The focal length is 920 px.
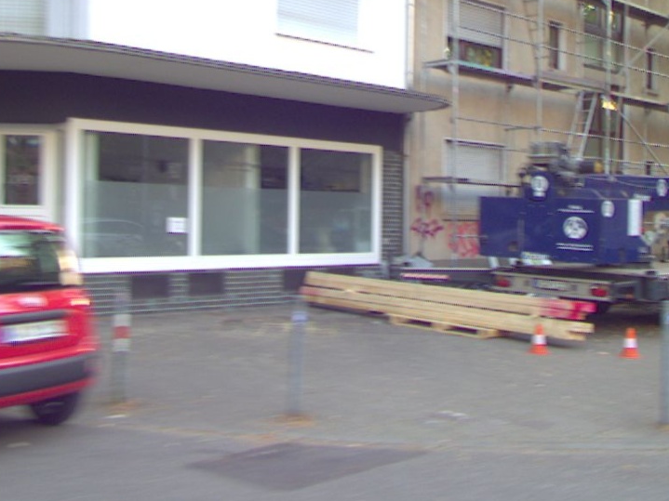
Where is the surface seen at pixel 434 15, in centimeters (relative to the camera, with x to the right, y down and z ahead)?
(187, -424, 1724)

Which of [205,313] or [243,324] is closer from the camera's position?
[243,324]

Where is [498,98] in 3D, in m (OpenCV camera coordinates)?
(3.29, -2.95, 18.67)

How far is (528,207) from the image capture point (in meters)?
12.4

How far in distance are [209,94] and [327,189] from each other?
15.5ft

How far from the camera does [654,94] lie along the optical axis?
21208 millimetres

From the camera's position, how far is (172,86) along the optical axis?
517 inches

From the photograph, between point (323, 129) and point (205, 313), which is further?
point (323, 129)

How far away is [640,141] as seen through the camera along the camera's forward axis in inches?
895

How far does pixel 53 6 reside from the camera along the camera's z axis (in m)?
11.8

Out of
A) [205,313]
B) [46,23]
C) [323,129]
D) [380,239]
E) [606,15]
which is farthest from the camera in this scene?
[606,15]

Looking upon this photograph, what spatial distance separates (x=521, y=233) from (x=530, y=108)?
7.68 meters

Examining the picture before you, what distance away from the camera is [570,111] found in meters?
20.5

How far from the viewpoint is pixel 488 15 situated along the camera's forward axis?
61.0 feet

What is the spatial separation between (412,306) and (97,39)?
18.1ft

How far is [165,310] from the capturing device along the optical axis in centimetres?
1316

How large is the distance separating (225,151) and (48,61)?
155 inches

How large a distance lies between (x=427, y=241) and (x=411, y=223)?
0.54 meters

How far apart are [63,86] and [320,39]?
15.3 feet

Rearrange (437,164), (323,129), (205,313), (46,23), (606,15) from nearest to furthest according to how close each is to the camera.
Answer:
(46,23)
(205,313)
(323,129)
(437,164)
(606,15)

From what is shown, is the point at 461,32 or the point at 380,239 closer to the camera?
the point at 380,239

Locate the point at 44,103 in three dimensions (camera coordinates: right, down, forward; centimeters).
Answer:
(-385, -187, 1202)

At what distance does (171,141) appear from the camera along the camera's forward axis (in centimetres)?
1601
